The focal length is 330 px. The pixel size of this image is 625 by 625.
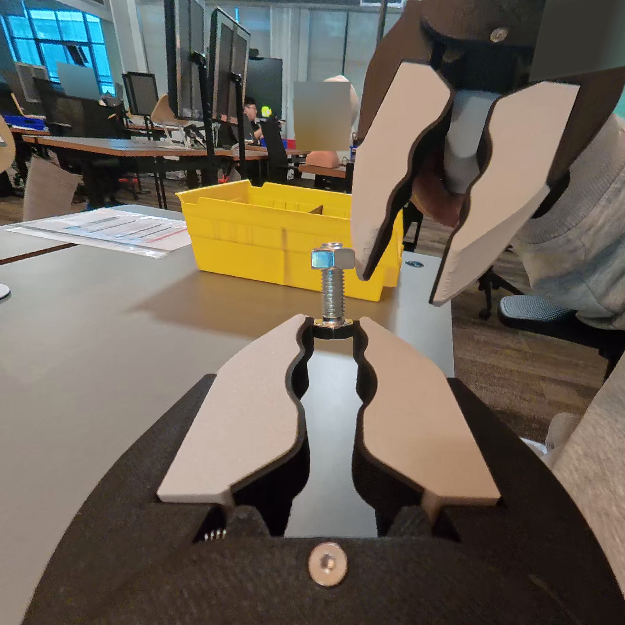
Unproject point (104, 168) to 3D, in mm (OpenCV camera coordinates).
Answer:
(-1503, -1033, 2612)

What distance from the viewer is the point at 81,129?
320.1cm

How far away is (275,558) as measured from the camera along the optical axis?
0.048m

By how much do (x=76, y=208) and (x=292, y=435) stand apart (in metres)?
4.730

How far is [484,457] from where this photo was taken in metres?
0.066

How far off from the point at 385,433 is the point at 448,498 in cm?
1.9

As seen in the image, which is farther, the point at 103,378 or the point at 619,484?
the point at 103,378

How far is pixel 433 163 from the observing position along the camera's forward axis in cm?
17.9

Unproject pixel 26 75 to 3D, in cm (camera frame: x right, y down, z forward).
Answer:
(-268.2, -221.0, 351.3)

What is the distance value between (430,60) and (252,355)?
0.477 ft

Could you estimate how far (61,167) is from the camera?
254.5 cm

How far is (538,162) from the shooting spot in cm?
11.8

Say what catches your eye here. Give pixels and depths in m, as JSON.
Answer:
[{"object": "grey table", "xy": [92, 332], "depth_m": 0.337}, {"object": "silver bolt", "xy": [332, 290], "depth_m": 0.127}, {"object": "yellow bin", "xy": [265, 243], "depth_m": 0.440}, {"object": "hex nut", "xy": [332, 258], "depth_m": 0.123}]

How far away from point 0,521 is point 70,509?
0.099 feet

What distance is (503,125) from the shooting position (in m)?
0.126

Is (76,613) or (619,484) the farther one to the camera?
(619,484)

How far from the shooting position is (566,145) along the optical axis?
0.383ft

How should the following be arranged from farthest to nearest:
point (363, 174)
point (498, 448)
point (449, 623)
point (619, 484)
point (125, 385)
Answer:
point (125, 385)
point (619, 484)
point (363, 174)
point (498, 448)
point (449, 623)
